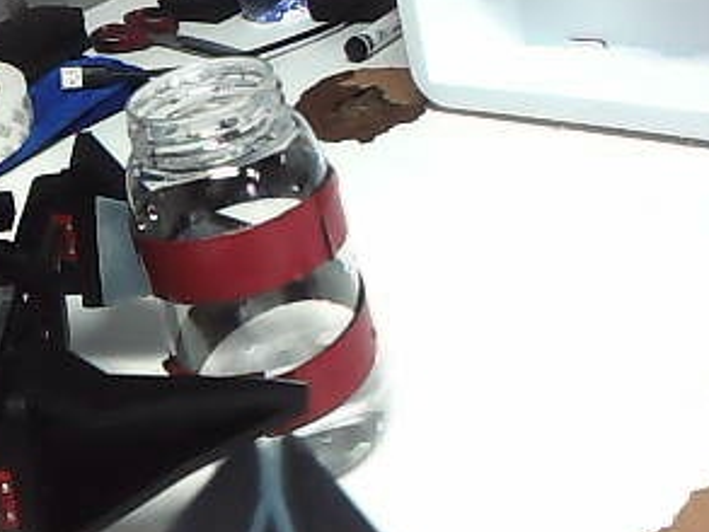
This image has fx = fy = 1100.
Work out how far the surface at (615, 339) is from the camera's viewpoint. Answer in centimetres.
Roughly 37.9 cm from the viewpoint.
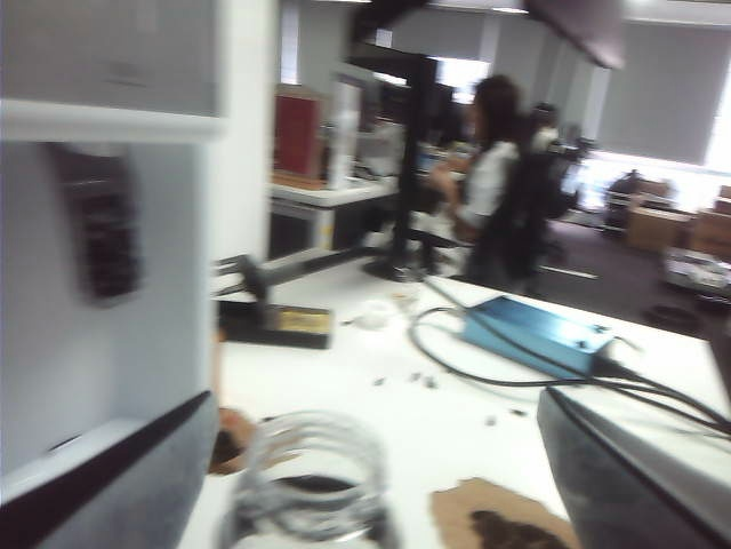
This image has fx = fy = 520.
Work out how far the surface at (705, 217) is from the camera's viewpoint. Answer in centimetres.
Roughly 415.3 cm from the viewpoint.
